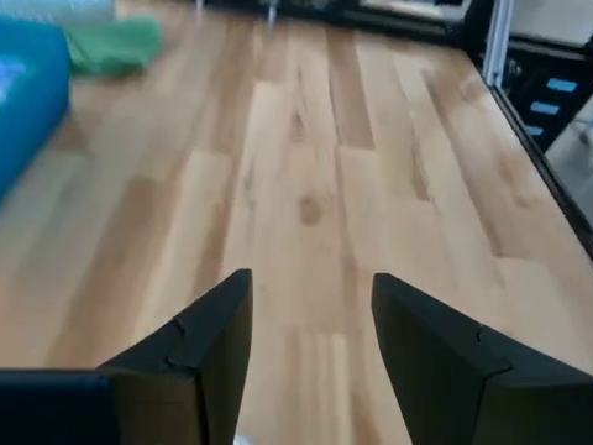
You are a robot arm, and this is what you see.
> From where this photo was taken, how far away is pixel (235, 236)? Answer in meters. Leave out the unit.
0.301
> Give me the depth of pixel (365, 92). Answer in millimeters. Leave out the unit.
502
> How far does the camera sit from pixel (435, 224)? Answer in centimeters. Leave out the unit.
35.8
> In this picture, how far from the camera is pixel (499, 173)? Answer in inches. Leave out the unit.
17.1
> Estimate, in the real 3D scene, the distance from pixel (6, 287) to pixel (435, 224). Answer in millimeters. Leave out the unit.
327
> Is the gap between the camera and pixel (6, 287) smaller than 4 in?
no
